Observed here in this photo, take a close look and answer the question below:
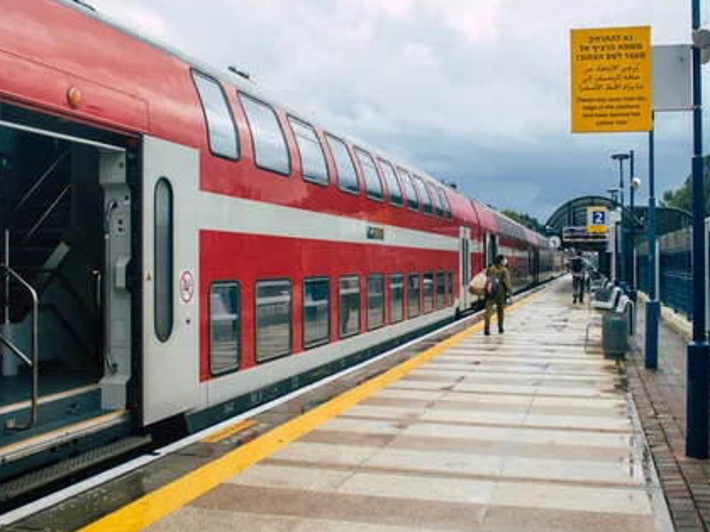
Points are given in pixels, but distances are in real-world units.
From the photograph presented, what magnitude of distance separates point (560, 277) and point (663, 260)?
170ft

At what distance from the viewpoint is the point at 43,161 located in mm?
7317

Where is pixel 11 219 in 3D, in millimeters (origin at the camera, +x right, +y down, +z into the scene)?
(-3184, -431, 7320)

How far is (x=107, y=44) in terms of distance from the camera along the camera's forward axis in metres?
6.04

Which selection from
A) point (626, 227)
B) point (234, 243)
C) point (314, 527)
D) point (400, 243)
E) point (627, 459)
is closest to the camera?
point (314, 527)

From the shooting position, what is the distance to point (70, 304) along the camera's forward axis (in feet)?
24.0

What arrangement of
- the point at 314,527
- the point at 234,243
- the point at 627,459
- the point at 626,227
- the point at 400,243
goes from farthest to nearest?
the point at 626,227 > the point at 400,243 > the point at 234,243 > the point at 627,459 > the point at 314,527

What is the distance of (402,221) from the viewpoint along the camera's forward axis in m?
14.6

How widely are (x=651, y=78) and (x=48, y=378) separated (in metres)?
5.89

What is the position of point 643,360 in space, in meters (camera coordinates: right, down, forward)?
(4.70, 1.53, 13.25)

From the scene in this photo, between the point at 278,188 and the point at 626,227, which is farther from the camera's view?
the point at 626,227

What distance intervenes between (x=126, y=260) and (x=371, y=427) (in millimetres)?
2825

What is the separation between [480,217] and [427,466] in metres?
18.9

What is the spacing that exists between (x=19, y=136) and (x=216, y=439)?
3274 millimetres

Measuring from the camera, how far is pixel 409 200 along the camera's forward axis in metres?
15.3

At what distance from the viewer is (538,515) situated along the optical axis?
5.14 meters

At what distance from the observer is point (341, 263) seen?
438 inches

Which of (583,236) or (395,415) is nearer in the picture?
(395,415)

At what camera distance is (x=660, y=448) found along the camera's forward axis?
6887 millimetres

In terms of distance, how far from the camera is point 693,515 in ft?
16.8

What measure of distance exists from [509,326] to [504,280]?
203 cm

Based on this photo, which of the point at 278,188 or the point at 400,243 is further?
the point at 400,243

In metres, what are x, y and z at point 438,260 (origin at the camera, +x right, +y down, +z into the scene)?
(1.85, -0.14, 17.88)
